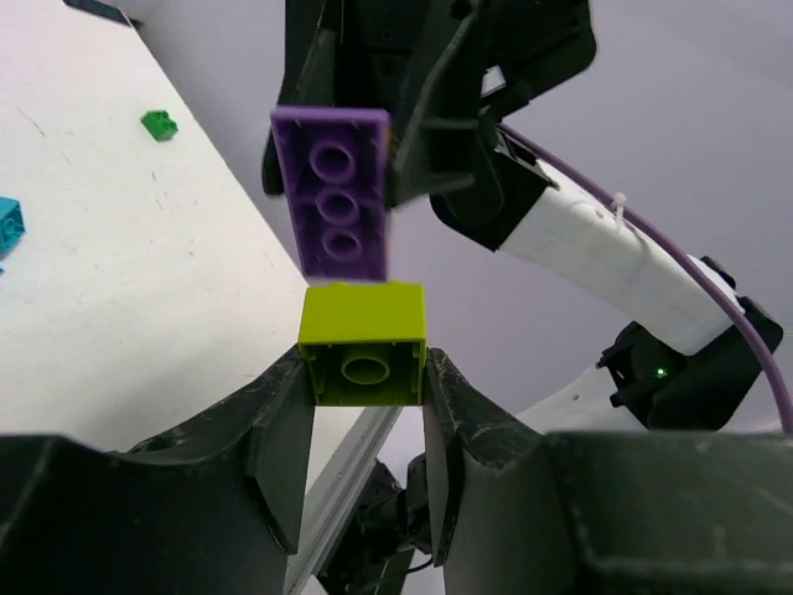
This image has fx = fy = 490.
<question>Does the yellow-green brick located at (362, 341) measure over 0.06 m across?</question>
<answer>no</answer>
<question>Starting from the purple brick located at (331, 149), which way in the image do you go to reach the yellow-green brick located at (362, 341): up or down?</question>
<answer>down</answer>
